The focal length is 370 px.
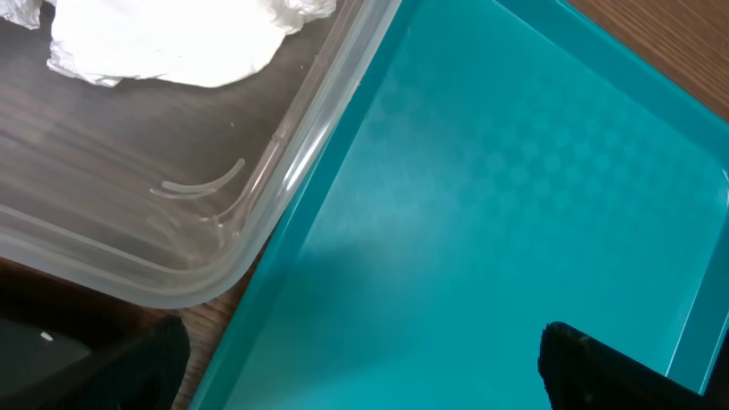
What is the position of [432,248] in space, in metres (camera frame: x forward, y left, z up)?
(0.210, -0.037, -0.024)

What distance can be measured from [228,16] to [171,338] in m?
0.135

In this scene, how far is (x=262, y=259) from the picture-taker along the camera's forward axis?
18.0cm

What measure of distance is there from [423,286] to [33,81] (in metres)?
0.209

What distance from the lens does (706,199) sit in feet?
0.868

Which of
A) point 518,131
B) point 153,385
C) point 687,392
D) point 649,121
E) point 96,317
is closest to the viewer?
point 687,392

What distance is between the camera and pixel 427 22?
208 millimetres

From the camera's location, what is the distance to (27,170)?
6.32 inches

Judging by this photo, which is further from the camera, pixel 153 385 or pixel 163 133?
pixel 163 133

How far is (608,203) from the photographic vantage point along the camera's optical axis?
242 millimetres

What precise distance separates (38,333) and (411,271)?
0.580ft

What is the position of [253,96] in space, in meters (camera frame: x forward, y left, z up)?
(0.184, 0.056, 0.055)

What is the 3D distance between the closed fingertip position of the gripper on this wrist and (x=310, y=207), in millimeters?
104

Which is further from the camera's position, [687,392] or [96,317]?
[96,317]

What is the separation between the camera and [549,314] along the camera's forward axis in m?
0.230

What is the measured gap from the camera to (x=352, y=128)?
19.7cm

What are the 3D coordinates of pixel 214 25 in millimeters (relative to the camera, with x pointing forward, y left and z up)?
(156, 64, 77)

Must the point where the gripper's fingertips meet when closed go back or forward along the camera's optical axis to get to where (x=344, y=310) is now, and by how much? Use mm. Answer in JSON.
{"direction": "forward", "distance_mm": 103}

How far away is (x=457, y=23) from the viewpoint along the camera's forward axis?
213mm

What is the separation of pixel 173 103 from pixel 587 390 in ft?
0.625

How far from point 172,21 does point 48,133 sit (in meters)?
0.077

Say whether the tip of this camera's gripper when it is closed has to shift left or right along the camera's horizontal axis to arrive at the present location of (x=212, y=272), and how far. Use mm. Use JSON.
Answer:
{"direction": "left", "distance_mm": 35}

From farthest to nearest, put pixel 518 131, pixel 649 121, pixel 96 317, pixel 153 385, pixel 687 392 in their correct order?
pixel 649 121 > pixel 518 131 > pixel 96 317 > pixel 153 385 > pixel 687 392

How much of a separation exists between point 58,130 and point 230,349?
0.126 metres

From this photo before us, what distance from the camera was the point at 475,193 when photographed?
0.712 ft

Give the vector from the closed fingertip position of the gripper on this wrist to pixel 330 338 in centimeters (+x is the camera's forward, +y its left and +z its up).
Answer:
(10.1, 1.8, -3.7)
